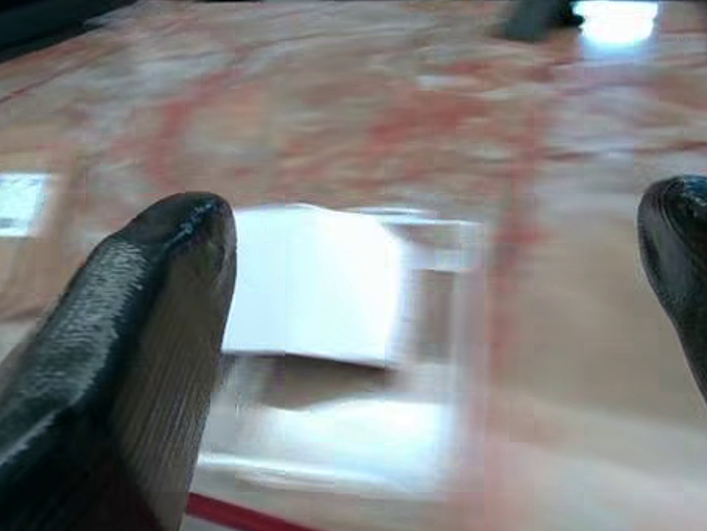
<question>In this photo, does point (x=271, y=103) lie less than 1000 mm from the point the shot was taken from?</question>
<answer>Yes</answer>
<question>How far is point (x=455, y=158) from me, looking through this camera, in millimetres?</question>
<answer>459 mm</answer>
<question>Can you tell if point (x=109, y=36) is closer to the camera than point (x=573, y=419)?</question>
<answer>No</answer>
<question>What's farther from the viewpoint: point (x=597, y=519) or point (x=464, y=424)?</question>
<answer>Point (x=464, y=424)</answer>
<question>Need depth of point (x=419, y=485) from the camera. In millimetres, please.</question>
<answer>229 mm</answer>
